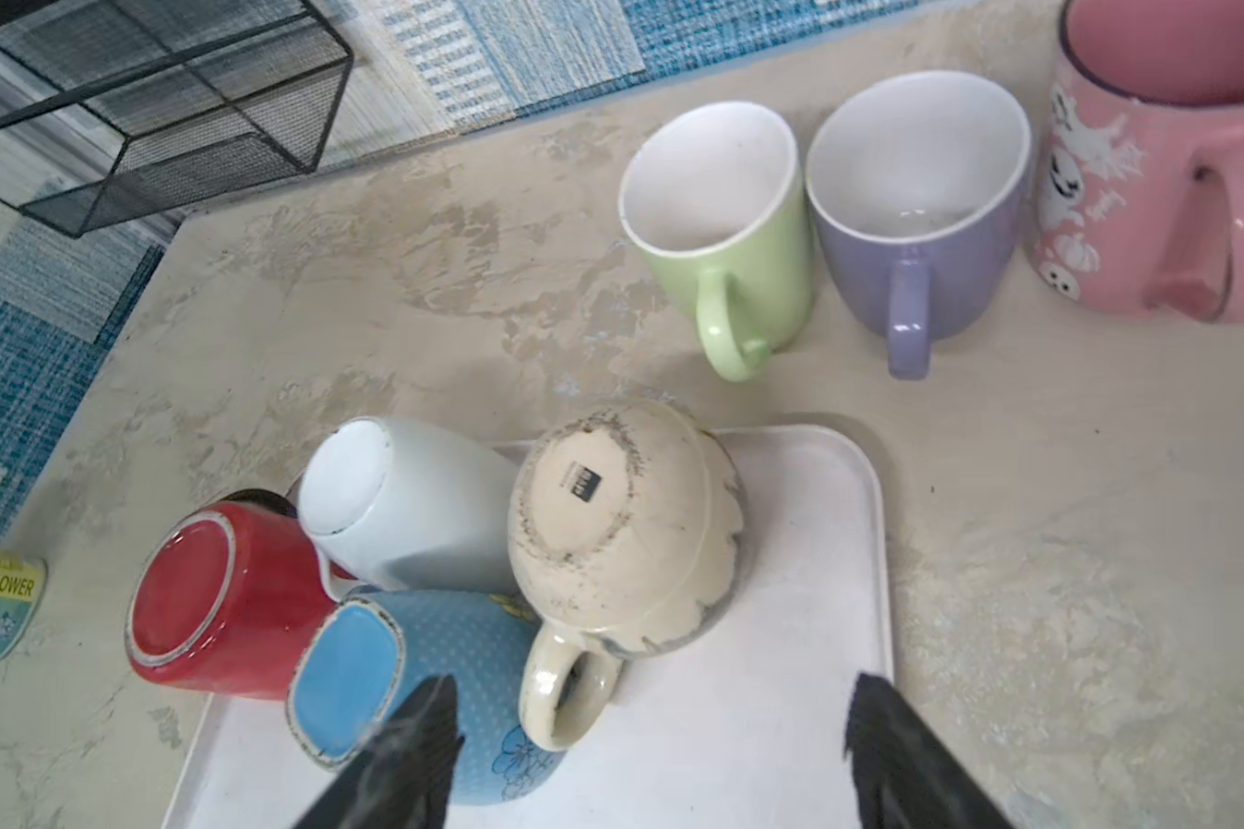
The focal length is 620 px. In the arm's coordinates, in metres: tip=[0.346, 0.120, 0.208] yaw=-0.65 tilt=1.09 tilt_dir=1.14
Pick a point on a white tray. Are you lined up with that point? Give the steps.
White tray: at (691, 818)
Spot straight below the gripper: (847, 775)
Offset right in the picture ≈ -0.066 m
Offset up in the picture ≈ -0.015 m
Picture right, in the arm's axes = (cos(yaw), sin(yaw)) = (cos(-0.65), sin(-0.65)) = (0.796, -0.605)
Picture up, in the arm's axes = (-sin(yaw), cos(yaw)) = (0.605, 0.796)
Move = offset right × picture right + offset up × picture up = -0.066 × (0.796, -0.605) + (-0.015) × (0.605, 0.796) = (-0.062, 0.028) m
New position = tip + move = (0.346, 0.120) + (-0.062, 0.028) = (0.284, 0.148) m
Distance to move = √((-0.062)² + 0.028²) = 0.068 m
Lined up (within 0.02 m)? 0.068 ≥ 0.02, so no
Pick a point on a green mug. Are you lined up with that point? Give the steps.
Green mug: at (722, 179)
Spot straight below the gripper: (847, 775)
Offset right in the picture ≈ -0.012 m
Offset up in the picture ≈ 0.236 m
Picture right, in the arm's axes = (cos(yaw), sin(yaw)) = (cos(-0.65), sin(-0.65)) = (0.796, -0.605)
Picture up, in the arm's axes = (-sin(yaw), cos(yaw)) = (0.605, 0.796)
Move = offset right × picture right + offset up × picture up = -0.012 × (0.796, -0.605) + 0.236 × (0.605, 0.796) = (0.133, 0.195) m
New position = tip + move = (0.346, 0.120) + (0.133, 0.195) = (0.479, 0.315) m
Distance to move = √(0.133² + 0.195²) = 0.236 m
Lined up (within 0.02 m)? 0.236 ≥ 0.02, so no
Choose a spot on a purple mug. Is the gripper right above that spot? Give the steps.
Purple mug: at (943, 252)
Spot straight below the gripper: (847, 775)
Offset right in the picture ≈ 0.075 m
Offset up in the picture ≈ 0.160 m
Picture right, in the arm's axes = (cos(yaw), sin(yaw)) = (cos(-0.65), sin(-0.65)) = (0.796, -0.605)
Picture up, in the arm's axes = (-sin(yaw), cos(yaw)) = (0.605, 0.796)
Move = offset right × picture right + offset up × picture up = 0.075 × (0.796, -0.605) + 0.160 × (0.605, 0.796) = (0.157, 0.082) m
New position = tip + move = (0.346, 0.120) + (0.157, 0.082) = (0.503, 0.202) m
Distance to move = √(0.157² + 0.082²) = 0.177 m
Lined up (within 0.02 m)? 0.177 ≥ 0.02, so no
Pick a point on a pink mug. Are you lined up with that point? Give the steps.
Pink mug: at (1220, 25)
Spot straight below the gripper: (847, 775)
Offset right in the picture ≈ 0.184 m
Offset up in the picture ≈ 0.216 m
Picture right, in the arm's axes = (cos(yaw), sin(yaw)) = (cos(-0.65), sin(-0.65)) = (0.796, -0.605)
Picture up, in the arm's axes = (-sin(yaw), cos(yaw)) = (0.605, 0.796)
Move = offset right × picture right + offset up × picture up = 0.184 × (0.796, -0.605) + 0.216 × (0.605, 0.796) = (0.277, 0.061) m
New position = tip + move = (0.346, 0.120) + (0.277, 0.061) = (0.623, 0.181) m
Distance to move = √(0.277² + 0.061²) = 0.284 m
Lined up (within 0.02 m)? 0.284 ≥ 0.02, so no
